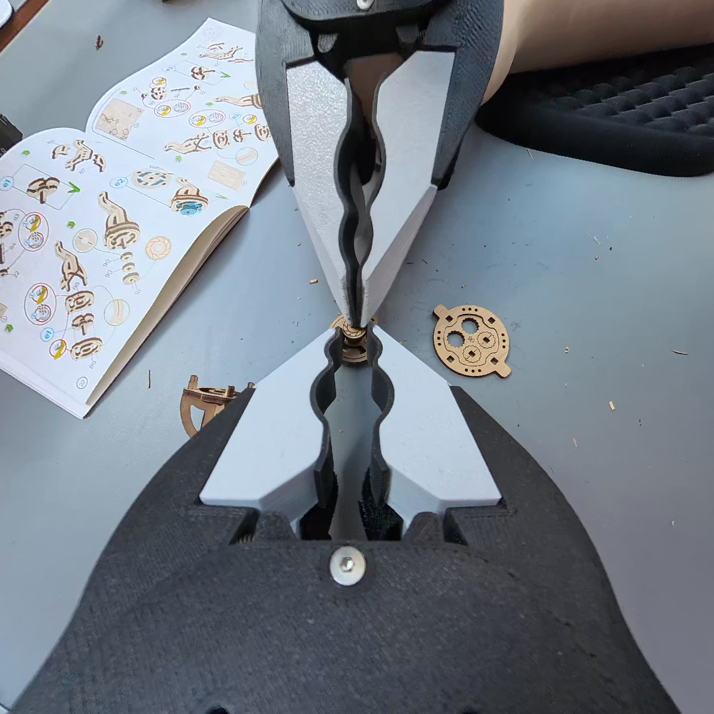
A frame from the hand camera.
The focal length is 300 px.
<question>Give the depth of the spot at 72,580 relative to the camera.
A: 5.3 inches
B: 3.1 inches
C: 9.1 inches</question>
<answer>A</answer>
<question>Give the depth of the spot at 627,128 relative to the camera.
A: 7.5 inches
B: 14.5 inches</question>
<answer>A</answer>
<question>Give the depth of the spot at 129,433 relative to the camera.
A: 12.0 inches
B: 23.9 inches
C: 6.1 inches</question>
<answer>C</answer>
<question>Give the depth of the spot at 67,403 relative to the camera.
A: 6.2 inches
B: 4.0 inches</question>
<answer>A</answer>
